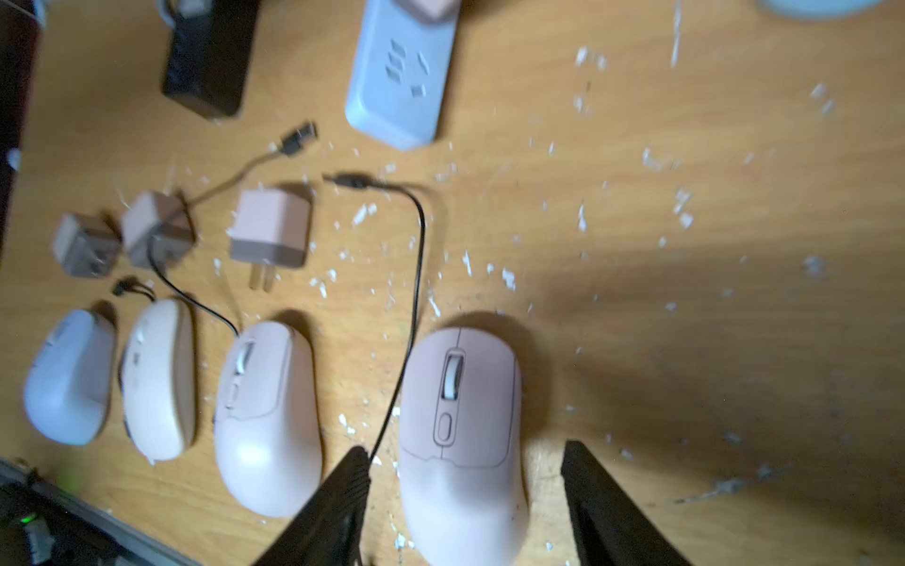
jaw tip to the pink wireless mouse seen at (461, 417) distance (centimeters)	3.7
